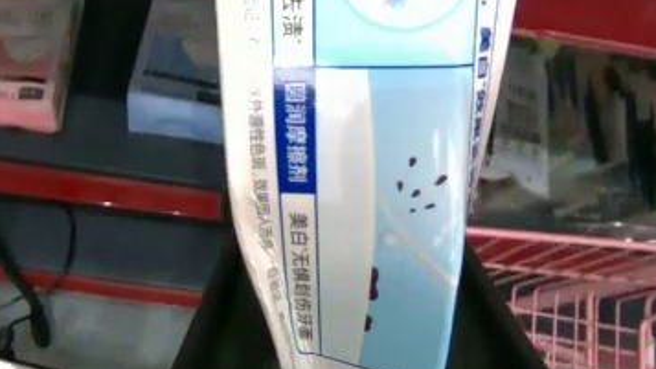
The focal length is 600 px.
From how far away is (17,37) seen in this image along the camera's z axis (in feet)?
2.126

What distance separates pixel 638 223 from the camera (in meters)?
0.682

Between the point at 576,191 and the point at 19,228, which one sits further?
the point at 19,228

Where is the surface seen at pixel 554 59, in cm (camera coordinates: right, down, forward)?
(26.1, -14.3, 72.1)

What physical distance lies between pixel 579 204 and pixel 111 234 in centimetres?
75.8

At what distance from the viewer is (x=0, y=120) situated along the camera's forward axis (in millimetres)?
635

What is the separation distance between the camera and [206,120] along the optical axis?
65.1 cm

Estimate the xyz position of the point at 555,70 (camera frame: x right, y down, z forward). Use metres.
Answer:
(0.258, -0.128, 0.706)

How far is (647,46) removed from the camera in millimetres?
333

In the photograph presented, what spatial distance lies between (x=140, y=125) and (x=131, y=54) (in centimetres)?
10.1

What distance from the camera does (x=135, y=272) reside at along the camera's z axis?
1.029 m

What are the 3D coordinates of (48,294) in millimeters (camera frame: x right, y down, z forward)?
(-517, 205, 1077)

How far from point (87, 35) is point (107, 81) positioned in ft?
0.228

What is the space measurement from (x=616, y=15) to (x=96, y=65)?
0.560 meters

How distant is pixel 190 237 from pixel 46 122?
44.2 centimetres

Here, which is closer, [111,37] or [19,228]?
[111,37]

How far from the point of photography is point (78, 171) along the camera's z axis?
0.647 metres

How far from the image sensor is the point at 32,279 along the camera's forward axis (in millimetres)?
1037

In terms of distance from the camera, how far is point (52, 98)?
0.636m

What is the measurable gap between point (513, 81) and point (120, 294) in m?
0.770

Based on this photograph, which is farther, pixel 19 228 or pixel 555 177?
pixel 19 228
